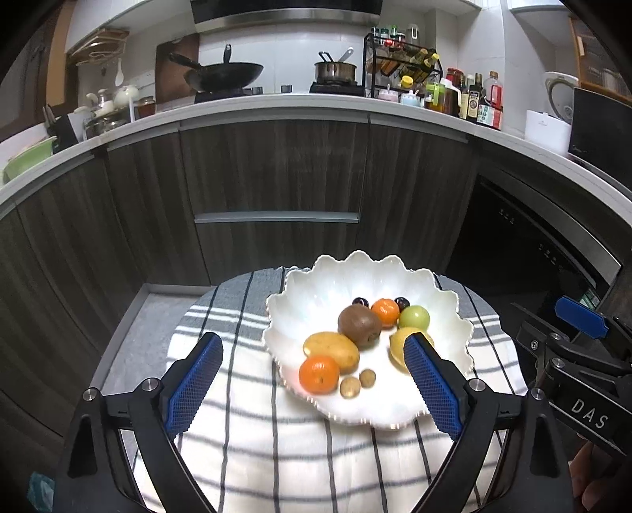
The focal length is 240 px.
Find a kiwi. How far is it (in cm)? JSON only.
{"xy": [358, 324], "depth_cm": 31.0}
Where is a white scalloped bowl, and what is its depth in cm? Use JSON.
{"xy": [316, 289], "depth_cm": 38.3}
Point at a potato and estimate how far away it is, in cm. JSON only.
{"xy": [332, 349], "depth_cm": 29.0}
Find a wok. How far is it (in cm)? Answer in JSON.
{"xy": [225, 75], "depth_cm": 62.9}
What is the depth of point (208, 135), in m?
0.613
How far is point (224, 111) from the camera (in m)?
0.555
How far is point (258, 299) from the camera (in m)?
0.412
